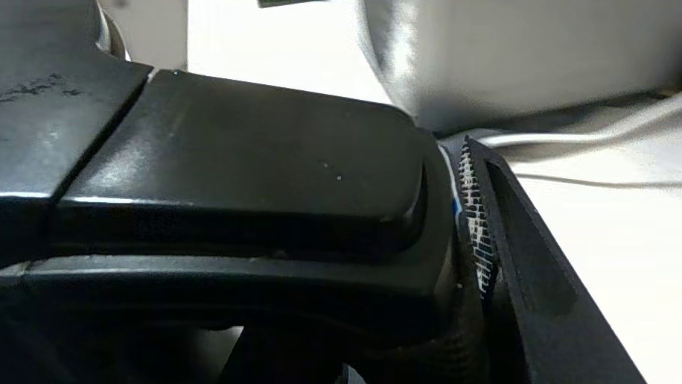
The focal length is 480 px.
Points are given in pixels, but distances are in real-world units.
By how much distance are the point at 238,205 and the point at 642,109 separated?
639mm

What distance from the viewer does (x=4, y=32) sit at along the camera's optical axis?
8.0 centimetres

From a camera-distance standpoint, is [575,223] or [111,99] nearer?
[111,99]

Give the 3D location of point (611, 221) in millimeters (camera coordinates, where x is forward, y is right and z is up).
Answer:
(443, 256, -28)

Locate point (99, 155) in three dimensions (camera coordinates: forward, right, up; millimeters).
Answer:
(64, -31, 5)

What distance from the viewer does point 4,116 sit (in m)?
0.066

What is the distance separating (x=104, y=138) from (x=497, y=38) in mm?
443

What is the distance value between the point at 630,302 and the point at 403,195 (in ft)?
1.297

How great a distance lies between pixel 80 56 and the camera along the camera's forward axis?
0.078 meters

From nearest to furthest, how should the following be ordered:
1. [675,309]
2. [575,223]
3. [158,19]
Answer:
[675,309] < [575,223] < [158,19]

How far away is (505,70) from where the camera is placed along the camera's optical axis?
0.476m

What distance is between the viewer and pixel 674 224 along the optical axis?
434 millimetres

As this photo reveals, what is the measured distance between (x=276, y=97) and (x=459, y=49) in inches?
15.91

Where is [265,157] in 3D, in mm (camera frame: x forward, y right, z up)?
(67, -10, 5)

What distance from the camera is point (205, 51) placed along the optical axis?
28.79 inches

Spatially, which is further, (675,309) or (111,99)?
(675,309)

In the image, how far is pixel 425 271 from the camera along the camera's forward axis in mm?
64

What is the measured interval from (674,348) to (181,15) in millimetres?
1445

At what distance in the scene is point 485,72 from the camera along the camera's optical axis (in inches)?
18.56

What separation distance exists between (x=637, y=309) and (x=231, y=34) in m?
0.659

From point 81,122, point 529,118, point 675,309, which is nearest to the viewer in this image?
point 81,122

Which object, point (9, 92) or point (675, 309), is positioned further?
point (675, 309)

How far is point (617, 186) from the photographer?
1.559ft
